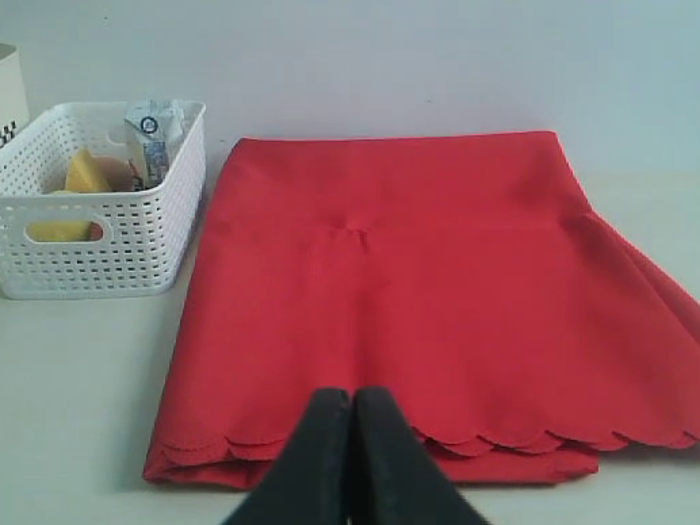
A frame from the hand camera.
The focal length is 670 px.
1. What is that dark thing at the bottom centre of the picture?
The gripper's black fingers.
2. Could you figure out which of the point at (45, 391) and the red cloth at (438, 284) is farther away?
The red cloth at (438, 284)
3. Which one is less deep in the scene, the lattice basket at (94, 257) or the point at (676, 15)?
The lattice basket at (94, 257)
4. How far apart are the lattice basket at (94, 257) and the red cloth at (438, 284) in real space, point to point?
25 cm
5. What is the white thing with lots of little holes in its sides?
It's a white plastic basket with a few items inside.
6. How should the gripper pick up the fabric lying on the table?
Pinch a single edge and lift gently.
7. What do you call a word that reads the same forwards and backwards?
A word that reads the same in both directions is called a palindrome.
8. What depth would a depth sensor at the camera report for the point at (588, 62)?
64 cm
